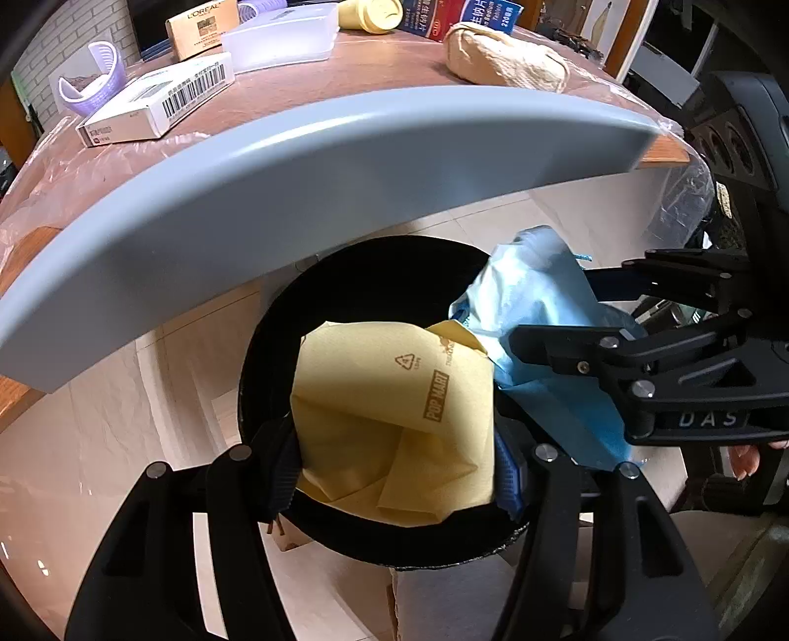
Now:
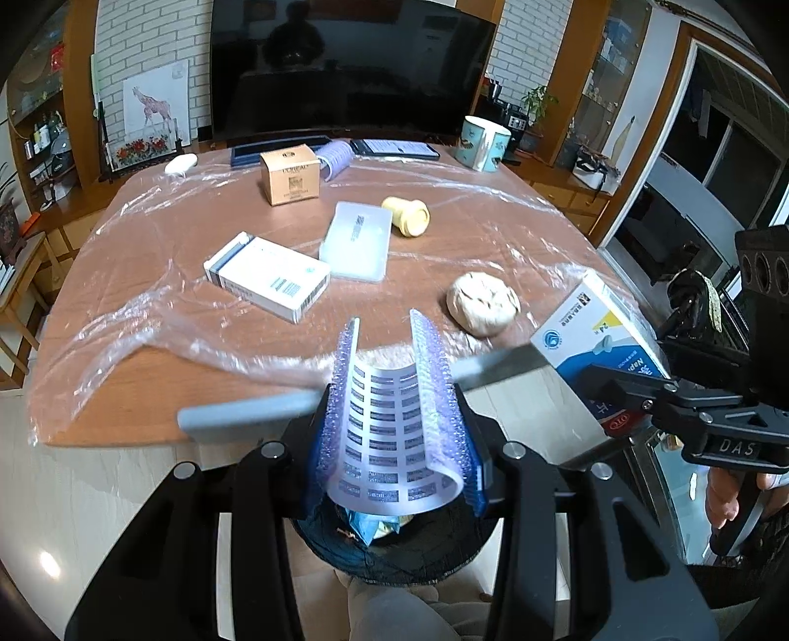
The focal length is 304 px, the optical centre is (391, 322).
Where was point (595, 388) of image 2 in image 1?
moved
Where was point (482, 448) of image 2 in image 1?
on the gripper
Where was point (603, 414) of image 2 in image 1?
moved
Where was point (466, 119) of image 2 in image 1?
out of view
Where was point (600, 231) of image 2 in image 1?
hidden
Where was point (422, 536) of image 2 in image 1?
hidden
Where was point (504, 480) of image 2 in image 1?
on the gripper
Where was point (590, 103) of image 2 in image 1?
out of view
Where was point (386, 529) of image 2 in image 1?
hidden
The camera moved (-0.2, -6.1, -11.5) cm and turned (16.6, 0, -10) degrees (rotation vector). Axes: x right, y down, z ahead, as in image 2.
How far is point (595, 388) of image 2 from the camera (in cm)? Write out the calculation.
In image 1: it moved, so can't triangulate
Estimated depth ≈ 12.1 cm
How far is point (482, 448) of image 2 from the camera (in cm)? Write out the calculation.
In image 1: it moves with the camera, so can't triangulate
Estimated depth ≈ 7.6 cm
